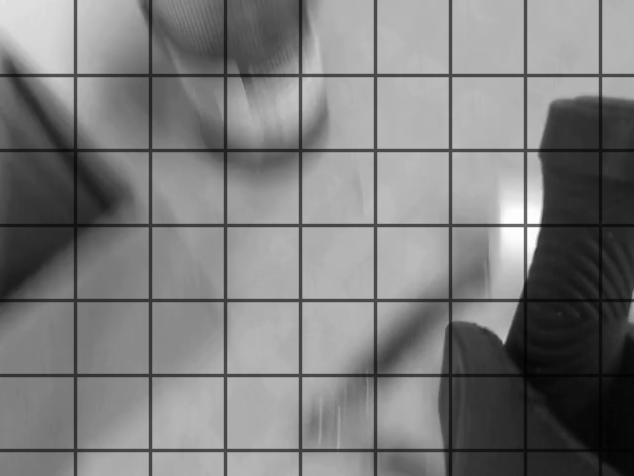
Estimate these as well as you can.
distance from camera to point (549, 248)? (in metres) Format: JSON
{"estimate_m": 0.096}
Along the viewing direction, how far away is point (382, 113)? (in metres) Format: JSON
{"estimate_m": 0.392}
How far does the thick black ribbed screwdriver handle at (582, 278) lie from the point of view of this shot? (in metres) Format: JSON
{"estimate_m": 0.092}
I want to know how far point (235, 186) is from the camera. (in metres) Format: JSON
{"estimate_m": 0.383}
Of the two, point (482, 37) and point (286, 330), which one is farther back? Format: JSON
{"estimate": "point (482, 37)"}
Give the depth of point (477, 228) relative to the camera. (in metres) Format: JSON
{"estimate_m": 0.351}
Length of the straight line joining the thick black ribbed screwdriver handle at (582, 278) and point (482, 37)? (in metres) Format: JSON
{"estimate_m": 0.352}
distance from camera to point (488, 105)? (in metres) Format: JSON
{"estimate_m": 0.386}
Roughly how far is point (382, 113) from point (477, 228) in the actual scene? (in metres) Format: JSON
{"estimate_m": 0.099}
